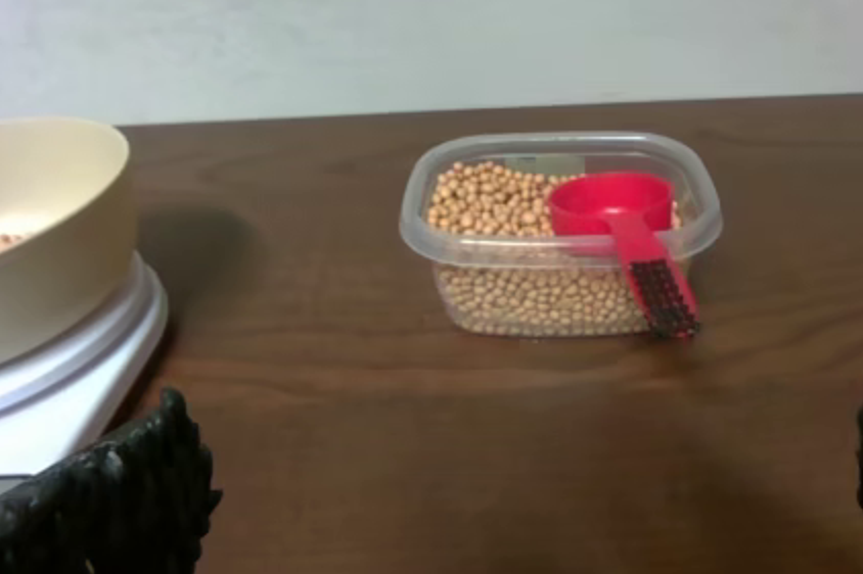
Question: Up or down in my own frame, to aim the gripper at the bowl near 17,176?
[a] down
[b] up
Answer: [a]

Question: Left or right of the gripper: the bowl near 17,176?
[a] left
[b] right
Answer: [a]

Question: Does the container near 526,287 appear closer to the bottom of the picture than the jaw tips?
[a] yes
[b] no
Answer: [b]

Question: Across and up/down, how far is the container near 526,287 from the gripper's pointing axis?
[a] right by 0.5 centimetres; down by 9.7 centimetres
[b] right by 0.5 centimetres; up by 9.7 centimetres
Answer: [a]

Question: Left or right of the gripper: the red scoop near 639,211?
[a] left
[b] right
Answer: [b]

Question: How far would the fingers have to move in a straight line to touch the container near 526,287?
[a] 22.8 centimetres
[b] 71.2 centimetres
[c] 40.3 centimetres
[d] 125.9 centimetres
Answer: [a]

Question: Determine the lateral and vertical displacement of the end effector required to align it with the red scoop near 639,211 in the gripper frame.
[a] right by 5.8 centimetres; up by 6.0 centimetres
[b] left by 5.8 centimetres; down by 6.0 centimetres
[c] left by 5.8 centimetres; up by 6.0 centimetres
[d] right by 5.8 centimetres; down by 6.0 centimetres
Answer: [d]

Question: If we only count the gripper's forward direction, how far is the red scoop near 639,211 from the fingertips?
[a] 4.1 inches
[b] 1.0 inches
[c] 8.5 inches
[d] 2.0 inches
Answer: [c]

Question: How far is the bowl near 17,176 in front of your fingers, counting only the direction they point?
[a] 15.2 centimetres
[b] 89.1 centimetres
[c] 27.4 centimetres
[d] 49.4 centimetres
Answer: [c]

